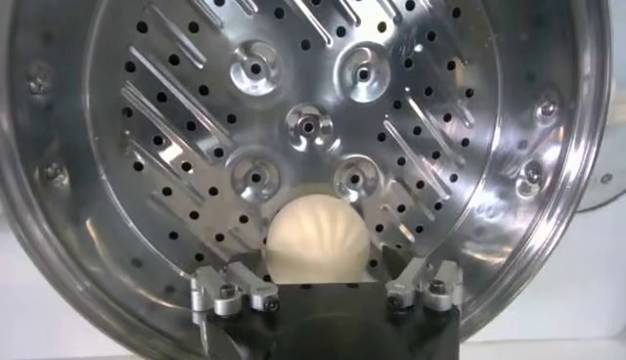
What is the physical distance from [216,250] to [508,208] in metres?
0.20

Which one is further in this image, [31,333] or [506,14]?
[31,333]

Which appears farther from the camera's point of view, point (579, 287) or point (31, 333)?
point (579, 287)

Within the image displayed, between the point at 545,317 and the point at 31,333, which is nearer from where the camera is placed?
the point at 31,333

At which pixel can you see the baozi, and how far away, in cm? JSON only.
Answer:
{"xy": [318, 240], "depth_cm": 23.3}

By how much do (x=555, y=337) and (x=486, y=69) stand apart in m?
0.50

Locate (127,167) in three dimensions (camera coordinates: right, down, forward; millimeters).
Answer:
(-124, -12, 212)

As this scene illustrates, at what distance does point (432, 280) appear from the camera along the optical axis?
165 millimetres

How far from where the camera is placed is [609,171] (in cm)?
43.7

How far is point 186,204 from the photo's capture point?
22.6 cm

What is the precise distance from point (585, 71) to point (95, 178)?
0.28 metres

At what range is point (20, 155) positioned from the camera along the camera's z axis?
13.9 cm

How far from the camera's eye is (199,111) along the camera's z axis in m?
0.21

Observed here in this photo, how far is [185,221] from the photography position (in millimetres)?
229

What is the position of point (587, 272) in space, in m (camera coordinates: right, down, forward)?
(0.418, 0.133, 0.490)

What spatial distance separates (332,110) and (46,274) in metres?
0.18

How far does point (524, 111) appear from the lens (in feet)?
0.69

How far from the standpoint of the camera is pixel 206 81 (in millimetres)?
205
